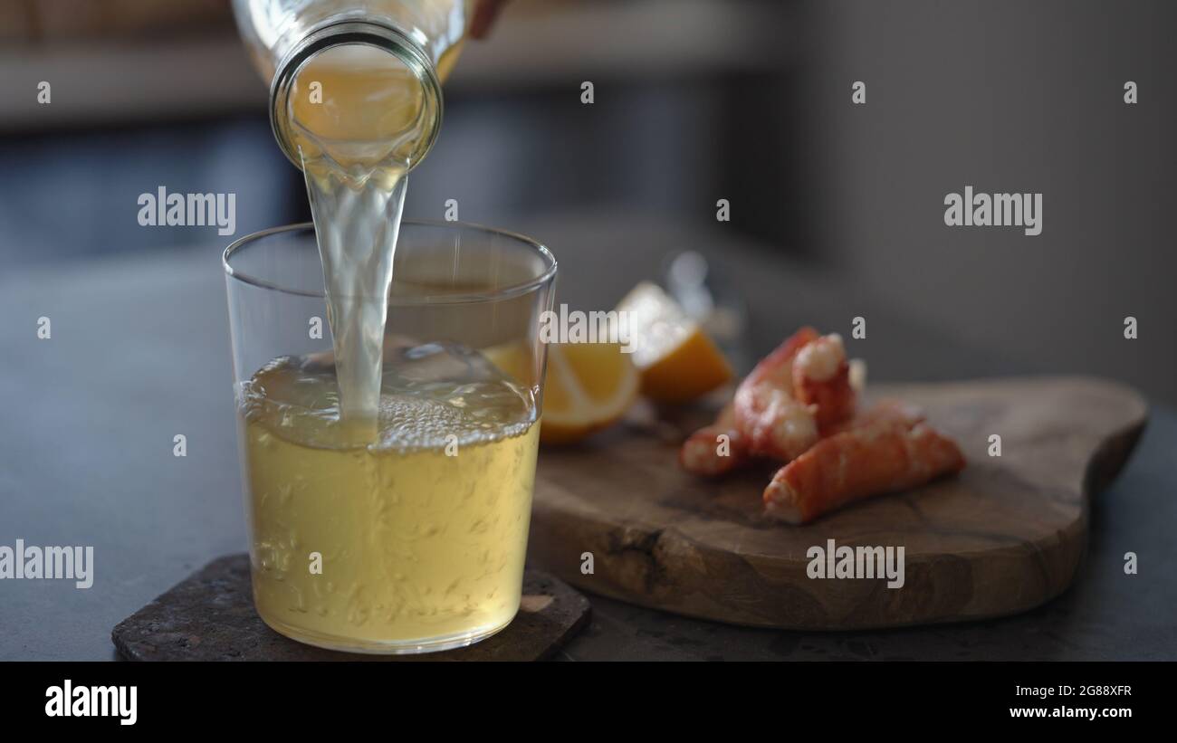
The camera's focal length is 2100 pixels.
What's the real length of the drinking glass at (425, 456), longest dimension? [cm] Answer: It measures roughly 11.1 centimetres.
What's the real length of the dark stone coaster at (245, 635), longest dimension? [cm] Answer: It measures roughly 12.5 centimetres.
Do you know how wide the drinking glass at (425, 456) is? [cm] Answer: Roughly 7.6 centimetres.
Tell me the distance from the viewpoint to the wooden cutting board at (936, 523). [cm] Answer: About 60.6 centimetres from the camera.
what depth is the drinking glass at (425, 456) at
[cm] Answer: 53.0 centimetres, roughly.
